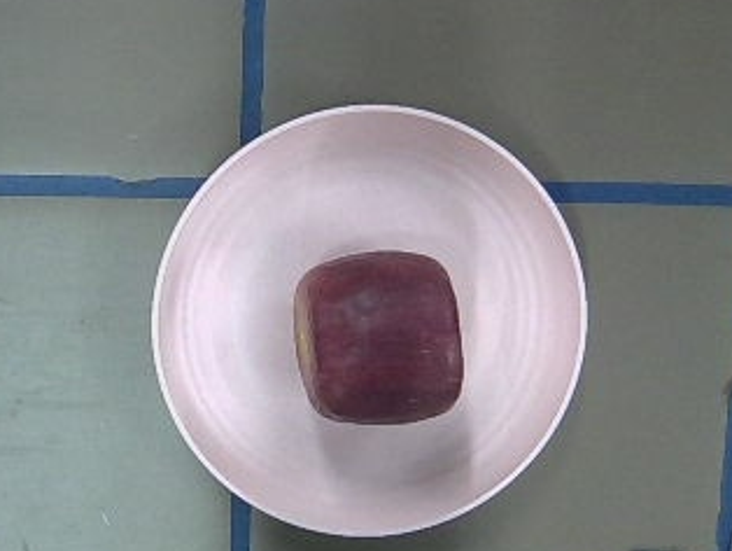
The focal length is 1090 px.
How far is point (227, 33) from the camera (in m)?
0.498
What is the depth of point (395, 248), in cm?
50.8
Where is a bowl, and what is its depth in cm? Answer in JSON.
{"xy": [357, 178], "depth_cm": 50.1}
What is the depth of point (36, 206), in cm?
50.8
